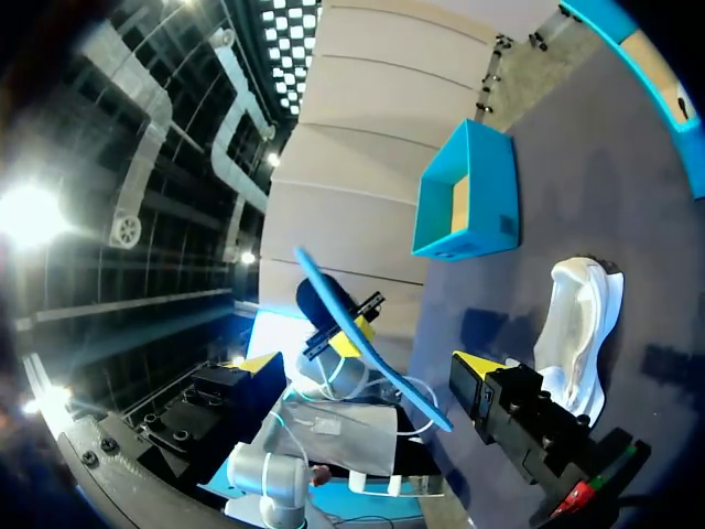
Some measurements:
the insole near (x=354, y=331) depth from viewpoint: 17.9 centimeters
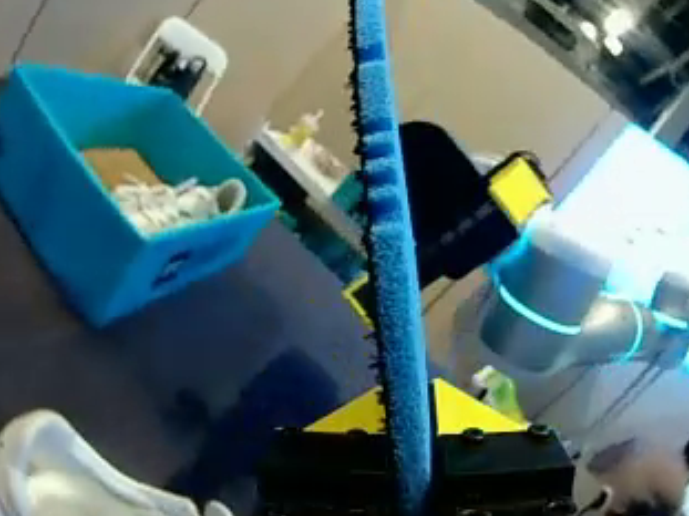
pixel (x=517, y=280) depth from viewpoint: 43.1 centimeters
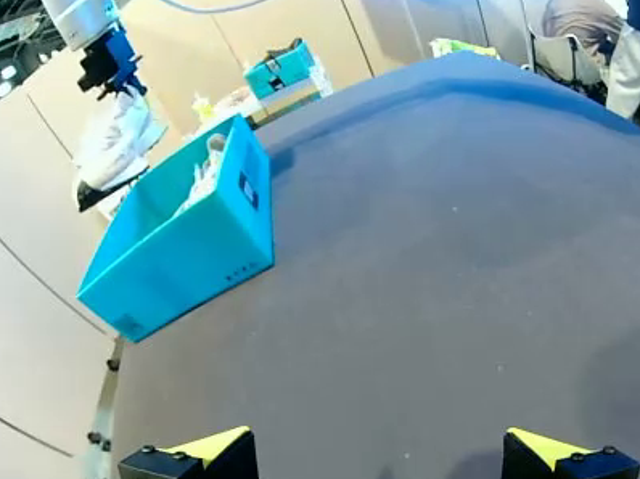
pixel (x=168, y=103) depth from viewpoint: 230.5 centimeters
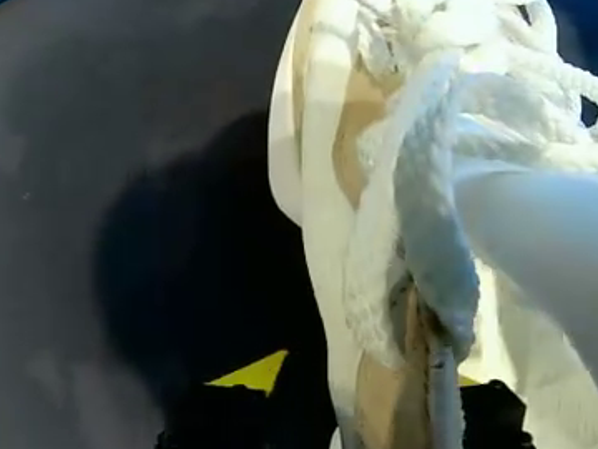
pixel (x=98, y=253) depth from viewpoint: 13.9 centimeters
